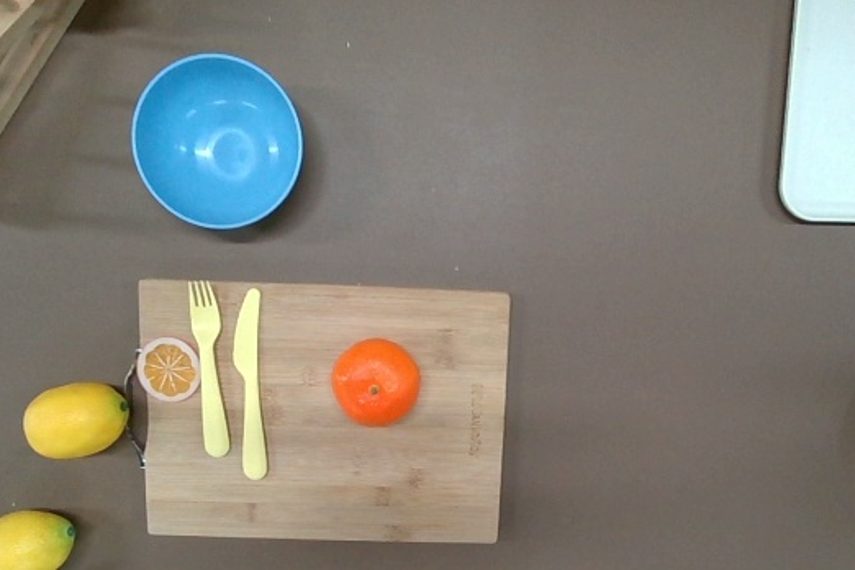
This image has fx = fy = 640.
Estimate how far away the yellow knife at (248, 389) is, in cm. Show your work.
True size ~ 16.6 cm
Edges: (245, 297), (252, 479)
Size in pixels = sqrt((252 - 245)**2 + (479 - 297)**2) = 182 px
Depth = focal length * true size / size in pixels = 640 * 16.6 / 182 = 58.4 cm
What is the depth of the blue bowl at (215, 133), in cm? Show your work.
True size ~ 13.7 cm
Edges: (217, 54), (217, 228)
Size in pixels = 228 - 54 = 174 px
Depth = focal length * true size / size in pixels = 640 * 13.7 / 174 = 50.4 cm
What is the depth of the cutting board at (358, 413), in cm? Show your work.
True size ~ 32.4 cm
Edges: (148, 406), (503, 418)
Size in pixels = sqrt((503 - 148)**2 + (418 - 406)**2) = 355 px
Depth = focal length * true size / size in pixels = 640 * 32.4 / 355 = 58.4 cm
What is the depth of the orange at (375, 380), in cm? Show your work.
True size ~ 7.3 cm
Edges: (352, 346), (400, 418)
Size in pixels = sqrt((400 - 352)**2 + (418 - 346)**2) = 87 px
Depth = focal length * true size / size in pixels = 640 * 7.3 / 87 = 53.7 cm
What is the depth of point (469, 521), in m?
0.603
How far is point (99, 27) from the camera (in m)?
0.539
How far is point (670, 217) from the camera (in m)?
0.580
